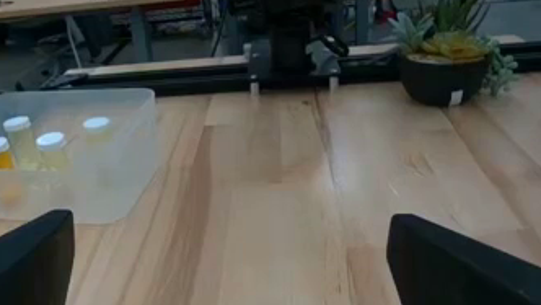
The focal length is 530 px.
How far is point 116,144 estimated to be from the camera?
445mm

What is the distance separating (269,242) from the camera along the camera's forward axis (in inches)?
16.62

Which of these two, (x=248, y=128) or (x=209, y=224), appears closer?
(x=209, y=224)

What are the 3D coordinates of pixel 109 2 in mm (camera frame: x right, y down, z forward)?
(-637, -595, 2020)

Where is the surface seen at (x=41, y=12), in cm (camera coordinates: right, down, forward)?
(-95.3, -58.5, 208.2)

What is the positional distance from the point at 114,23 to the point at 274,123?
9.853 feet

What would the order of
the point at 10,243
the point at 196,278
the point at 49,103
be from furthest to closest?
the point at 49,103
the point at 196,278
the point at 10,243

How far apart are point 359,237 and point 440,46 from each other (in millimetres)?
305

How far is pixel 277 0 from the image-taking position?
0.549 metres

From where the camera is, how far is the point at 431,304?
97 millimetres

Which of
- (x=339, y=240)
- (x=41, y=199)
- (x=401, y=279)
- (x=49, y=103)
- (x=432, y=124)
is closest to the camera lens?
(x=401, y=279)

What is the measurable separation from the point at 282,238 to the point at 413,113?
286 millimetres

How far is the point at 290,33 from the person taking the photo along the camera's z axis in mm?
714

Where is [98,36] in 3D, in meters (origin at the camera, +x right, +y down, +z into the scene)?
(-1.074, -0.723, 3.174)

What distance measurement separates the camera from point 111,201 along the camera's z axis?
1.492ft

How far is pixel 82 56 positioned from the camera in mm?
3286

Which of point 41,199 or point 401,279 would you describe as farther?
point 41,199

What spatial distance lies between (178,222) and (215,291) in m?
0.100

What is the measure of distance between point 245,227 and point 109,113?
0.704ft

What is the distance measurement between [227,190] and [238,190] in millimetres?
11

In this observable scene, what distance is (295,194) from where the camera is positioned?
48.7cm

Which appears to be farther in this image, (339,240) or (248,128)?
(248,128)

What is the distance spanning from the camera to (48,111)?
1.844 ft
